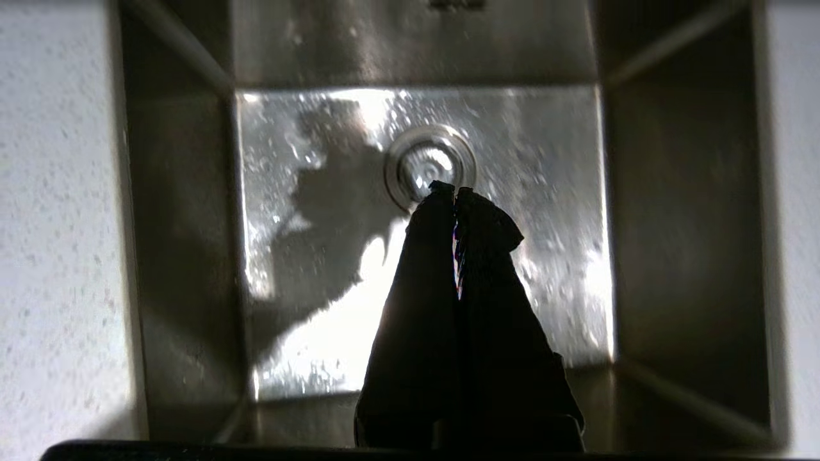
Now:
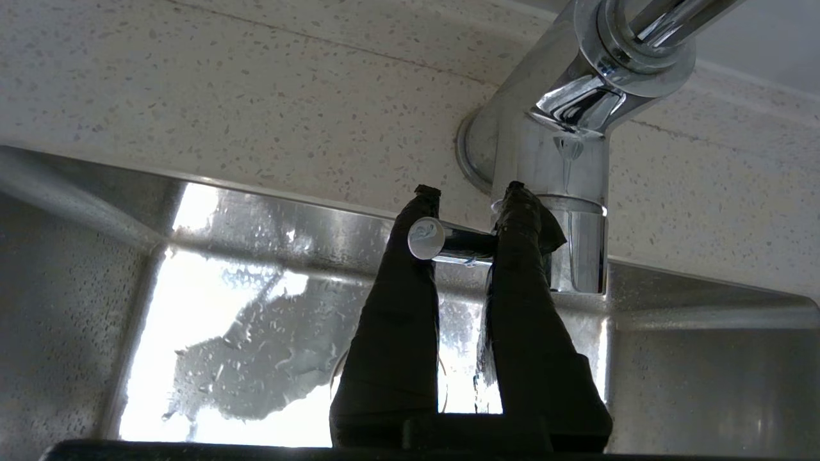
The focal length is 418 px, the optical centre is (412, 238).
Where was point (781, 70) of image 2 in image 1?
out of view
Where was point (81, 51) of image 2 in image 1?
out of view
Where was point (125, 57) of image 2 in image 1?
out of view
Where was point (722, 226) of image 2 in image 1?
out of view
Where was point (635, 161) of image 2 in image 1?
out of view
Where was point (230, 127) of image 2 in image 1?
out of view
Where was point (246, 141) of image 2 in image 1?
out of view
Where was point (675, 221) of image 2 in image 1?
out of view
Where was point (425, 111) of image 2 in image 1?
out of view
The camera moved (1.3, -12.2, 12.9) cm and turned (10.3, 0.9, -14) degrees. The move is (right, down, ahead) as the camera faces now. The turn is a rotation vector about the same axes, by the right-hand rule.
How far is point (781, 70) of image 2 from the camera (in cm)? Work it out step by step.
In image 1: out of view, so can't triangulate
Estimated depth ≈ 21.8 cm
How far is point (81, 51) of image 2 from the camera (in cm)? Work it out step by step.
In image 1: out of view, so can't triangulate
Estimated depth ≈ 18.5 cm
